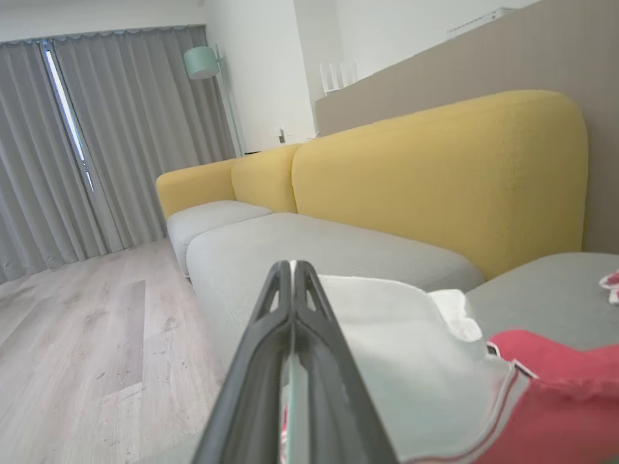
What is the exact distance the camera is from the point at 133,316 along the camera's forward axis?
4.951 ft

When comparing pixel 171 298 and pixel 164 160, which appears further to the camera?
pixel 164 160

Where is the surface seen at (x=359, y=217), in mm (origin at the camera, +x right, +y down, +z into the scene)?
(181, -53, 1175)

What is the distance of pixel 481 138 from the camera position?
71.1 cm

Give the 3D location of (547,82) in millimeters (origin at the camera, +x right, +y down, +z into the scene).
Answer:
(604, -382, 828)

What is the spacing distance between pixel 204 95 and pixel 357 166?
9.389ft

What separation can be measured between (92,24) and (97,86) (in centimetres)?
54.0

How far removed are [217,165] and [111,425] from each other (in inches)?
85.26

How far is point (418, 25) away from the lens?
1420mm

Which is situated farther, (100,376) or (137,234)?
(137,234)

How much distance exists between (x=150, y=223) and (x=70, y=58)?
5.483ft

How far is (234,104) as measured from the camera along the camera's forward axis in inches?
122.40

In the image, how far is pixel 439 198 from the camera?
2.713ft

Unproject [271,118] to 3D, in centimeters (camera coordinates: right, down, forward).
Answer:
(-28.8, -85.6, 240.4)

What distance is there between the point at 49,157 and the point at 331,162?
2.956m

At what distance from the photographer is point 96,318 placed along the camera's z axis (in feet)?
5.101

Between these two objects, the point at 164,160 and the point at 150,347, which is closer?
the point at 150,347

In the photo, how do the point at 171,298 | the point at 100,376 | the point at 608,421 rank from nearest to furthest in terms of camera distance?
the point at 608,421, the point at 100,376, the point at 171,298

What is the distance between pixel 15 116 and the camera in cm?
261.5

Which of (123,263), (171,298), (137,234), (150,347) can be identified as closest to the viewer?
(150,347)

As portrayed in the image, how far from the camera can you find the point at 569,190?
2.424 ft

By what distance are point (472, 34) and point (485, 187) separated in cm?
55.1

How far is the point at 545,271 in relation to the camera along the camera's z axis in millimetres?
549
